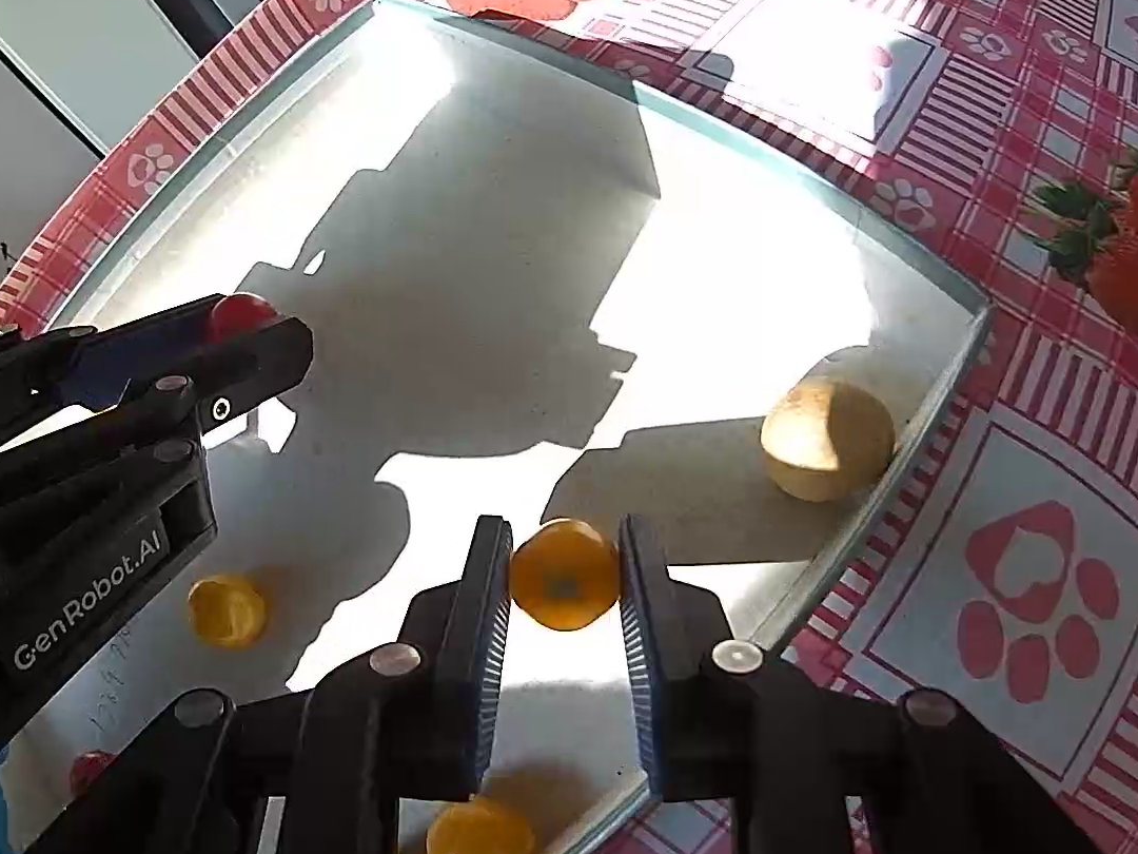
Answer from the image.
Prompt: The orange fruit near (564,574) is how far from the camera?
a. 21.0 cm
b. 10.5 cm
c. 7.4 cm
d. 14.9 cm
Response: b. 10.5 cm

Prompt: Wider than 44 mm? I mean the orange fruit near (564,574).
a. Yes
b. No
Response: b. No

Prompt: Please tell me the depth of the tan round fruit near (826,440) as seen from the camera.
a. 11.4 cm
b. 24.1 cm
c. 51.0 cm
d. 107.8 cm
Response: a. 11.4 cm

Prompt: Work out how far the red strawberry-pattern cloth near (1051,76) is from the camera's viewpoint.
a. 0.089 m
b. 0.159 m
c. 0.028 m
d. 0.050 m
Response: b. 0.159 m

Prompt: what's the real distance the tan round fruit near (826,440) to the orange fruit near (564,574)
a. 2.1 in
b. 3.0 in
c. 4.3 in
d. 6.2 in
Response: a. 2.1 in

